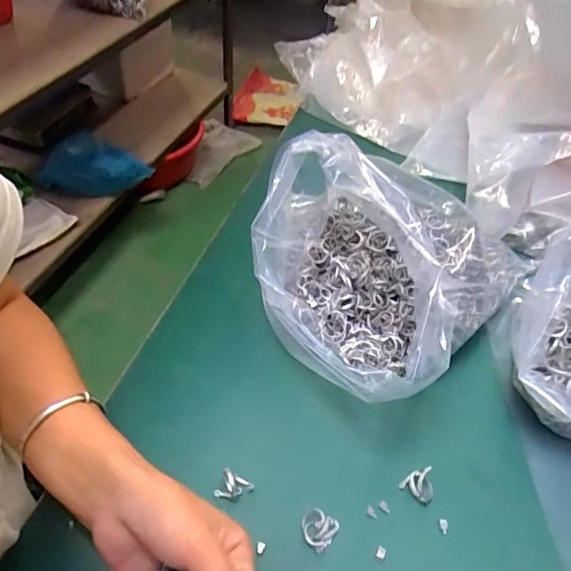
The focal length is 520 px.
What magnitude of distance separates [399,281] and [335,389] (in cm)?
12.2

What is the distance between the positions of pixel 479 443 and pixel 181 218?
136.2cm

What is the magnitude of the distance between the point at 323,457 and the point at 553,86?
0.618 metres

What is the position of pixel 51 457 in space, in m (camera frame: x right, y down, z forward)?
(-0.146, 0.107, 0.321)

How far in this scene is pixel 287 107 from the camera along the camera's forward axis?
7.433 ft

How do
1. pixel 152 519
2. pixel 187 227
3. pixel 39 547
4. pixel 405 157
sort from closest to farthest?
pixel 152 519, pixel 39 547, pixel 405 157, pixel 187 227

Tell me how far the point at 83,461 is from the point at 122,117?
1743 millimetres

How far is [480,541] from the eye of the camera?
1.272 feet

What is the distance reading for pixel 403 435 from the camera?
43.9cm

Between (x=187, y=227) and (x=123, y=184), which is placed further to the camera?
(x=187, y=227)

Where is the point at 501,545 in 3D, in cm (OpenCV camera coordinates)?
(16.1, 19.4, 38.6)

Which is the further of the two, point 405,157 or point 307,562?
point 405,157

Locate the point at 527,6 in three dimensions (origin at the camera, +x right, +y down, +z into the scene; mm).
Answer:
(281, -323, 599)

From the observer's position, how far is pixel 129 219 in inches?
59.53

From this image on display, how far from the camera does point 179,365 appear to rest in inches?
18.02

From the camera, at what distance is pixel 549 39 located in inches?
25.08

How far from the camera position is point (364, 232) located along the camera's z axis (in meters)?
0.527

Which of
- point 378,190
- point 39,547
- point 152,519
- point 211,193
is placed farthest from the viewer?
point 211,193

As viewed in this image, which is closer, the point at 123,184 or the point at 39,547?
the point at 39,547

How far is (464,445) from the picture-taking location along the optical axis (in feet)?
1.439

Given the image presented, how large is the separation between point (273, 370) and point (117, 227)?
1.149 metres

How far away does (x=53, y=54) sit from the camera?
4.512 feet

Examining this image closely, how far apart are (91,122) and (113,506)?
164.1 centimetres
